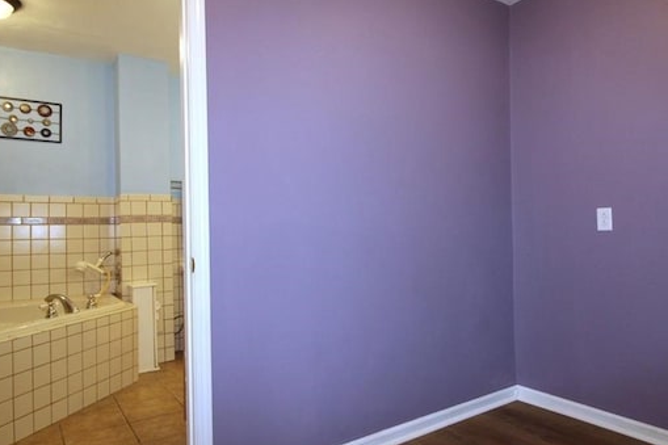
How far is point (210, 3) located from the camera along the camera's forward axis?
5.86 ft

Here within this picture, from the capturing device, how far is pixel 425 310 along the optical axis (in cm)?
234

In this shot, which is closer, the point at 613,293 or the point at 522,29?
the point at 613,293

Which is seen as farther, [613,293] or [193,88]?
[613,293]

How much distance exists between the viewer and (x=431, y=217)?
93.6 inches

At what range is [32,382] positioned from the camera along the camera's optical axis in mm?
2627

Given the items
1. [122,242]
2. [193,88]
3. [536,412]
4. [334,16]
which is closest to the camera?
[193,88]

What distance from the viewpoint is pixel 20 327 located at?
2.64m

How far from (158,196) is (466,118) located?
2629 millimetres

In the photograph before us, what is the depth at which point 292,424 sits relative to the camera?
1917mm

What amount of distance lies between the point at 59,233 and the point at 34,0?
1.68 meters

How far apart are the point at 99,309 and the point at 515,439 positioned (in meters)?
2.76

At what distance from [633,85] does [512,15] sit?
93cm

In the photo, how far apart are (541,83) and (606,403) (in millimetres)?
1779

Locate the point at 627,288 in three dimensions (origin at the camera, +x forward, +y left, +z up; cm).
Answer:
(216, -146, -33)

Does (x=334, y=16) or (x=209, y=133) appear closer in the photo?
(x=209, y=133)

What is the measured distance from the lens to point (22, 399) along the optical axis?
2.56m

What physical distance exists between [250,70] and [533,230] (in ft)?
5.93

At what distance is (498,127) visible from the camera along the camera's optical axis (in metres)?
2.69

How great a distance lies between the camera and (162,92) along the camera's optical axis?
398 cm

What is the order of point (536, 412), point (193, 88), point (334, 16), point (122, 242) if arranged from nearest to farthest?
1. point (193, 88)
2. point (334, 16)
3. point (536, 412)
4. point (122, 242)

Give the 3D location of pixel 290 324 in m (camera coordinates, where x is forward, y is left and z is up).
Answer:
(1.93, 0.18, -0.43)

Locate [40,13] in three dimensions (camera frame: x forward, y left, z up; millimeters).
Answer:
(3051, 1857, 1323)
